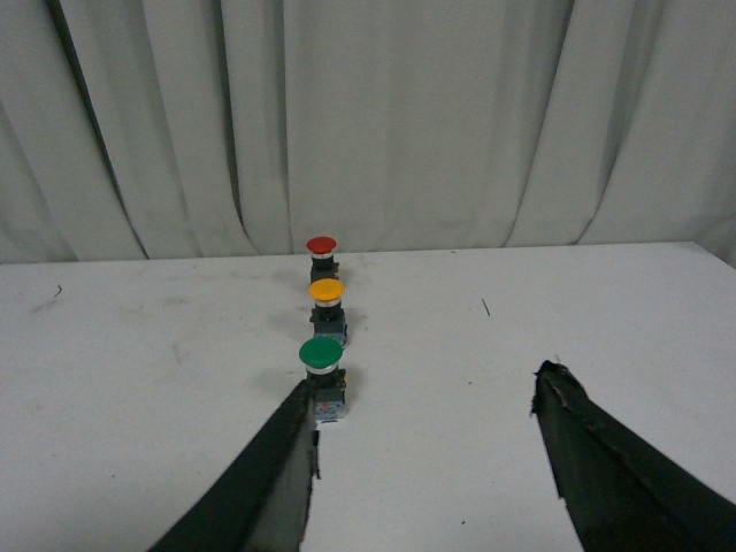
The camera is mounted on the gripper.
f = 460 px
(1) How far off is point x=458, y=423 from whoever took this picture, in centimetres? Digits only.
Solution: 42.6
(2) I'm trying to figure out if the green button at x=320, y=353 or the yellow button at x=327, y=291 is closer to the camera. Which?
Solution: green button
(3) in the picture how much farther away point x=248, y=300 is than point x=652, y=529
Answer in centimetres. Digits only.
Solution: 54.6
